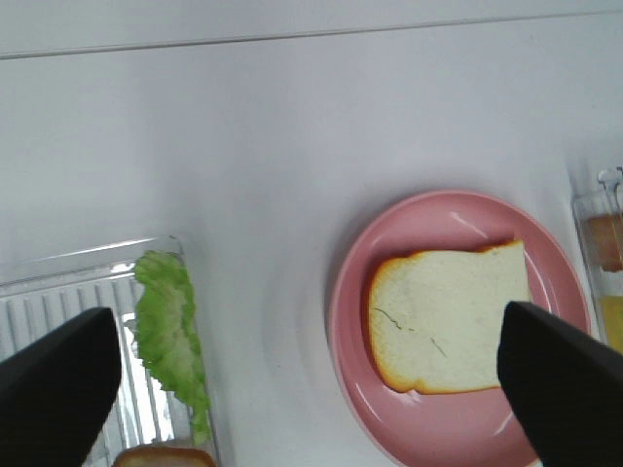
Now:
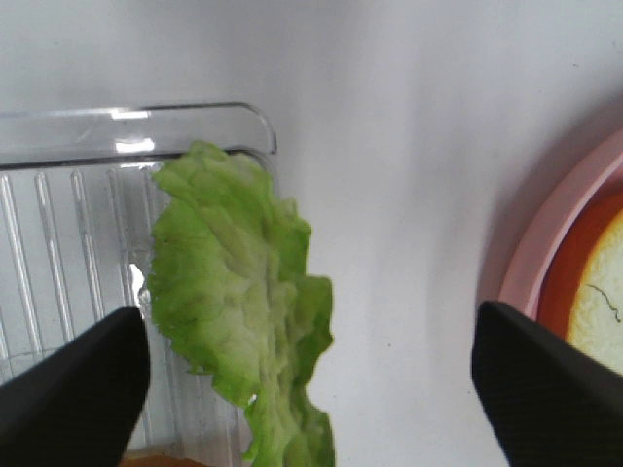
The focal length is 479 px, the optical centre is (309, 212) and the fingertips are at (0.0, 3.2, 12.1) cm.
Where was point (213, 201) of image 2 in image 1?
[156, 276]
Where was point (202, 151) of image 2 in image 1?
[148, 252]
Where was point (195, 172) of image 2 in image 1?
[148, 263]
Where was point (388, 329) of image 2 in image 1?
[277, 356]
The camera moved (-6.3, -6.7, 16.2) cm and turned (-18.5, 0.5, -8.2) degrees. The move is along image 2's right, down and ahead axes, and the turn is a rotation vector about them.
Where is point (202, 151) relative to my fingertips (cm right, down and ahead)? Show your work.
In image 1: (148, 252)
Lens distortion: small
Without the rotation = (148, 252) rotated by (18.5, -0.5, 8.2) degrees = (145, 70)
Parallax in y = 70 - 151 = -81 px
Pixels from centre = 70 - 212 = -142 px
Depth = (focal length · move down - pixels from centre · move ahead) / parallax = (479 · (-6.7) - (-142) · 16.2) / (-81) = (-3209.3 - (-2300.4)) / (-81) = -908.9 / (-81) = 11.2 cm
Right of the camera = (x - centre x) · depth / focal length = (202 - 309) · 11.2 / 479 = -2.5 cm
Down from the camera = (y - centre y) · depth / focal length = (151 - 212) · 11.2 / 479 = -1.4 cm
Offset = (right, down, depth) - fingertips = (-2.5, -1.4, 11.2) - (0.0, 3.2, 12.1) = (-2.5, -4.6, -0.9) cm
Between the fingers? no
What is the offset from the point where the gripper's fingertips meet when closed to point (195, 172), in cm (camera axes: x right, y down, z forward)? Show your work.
In image 1: (148, 263)
Lens distortion: small
Without the rotation = (148, 263) rotated by (18.5, -0.5, 8.2) degrees = (145, 82)
Parallax in y = 82 - 172 = -90 px
Pixels from centre = 82 - 212 = -130 px
Depth = (focal length · move down - pixels from centre · move ahead) / parallax = (479 · (-6.7) - (-130) · 16.2) / (-90) = (-3209.3 - (-2106)) / (-90) = -1103.3 / (-90) = 12.3 cm
Right of the camera = (x - centre x) · depth / focal length = (195 - 309) · 12.3 / 479 = -2.9 cm
Down from the camera = (y - centre y) · depth / focal length = (172 - 212) · 12.3 / 479 = -1.0 cm
Offset = (right, down, depth) - fingertips = (-2.9, -1.0, 12.3) - (0.0, 3.2, 12.1) = (-2.9, -4.2, 0.2) cm
Between the fingers? no
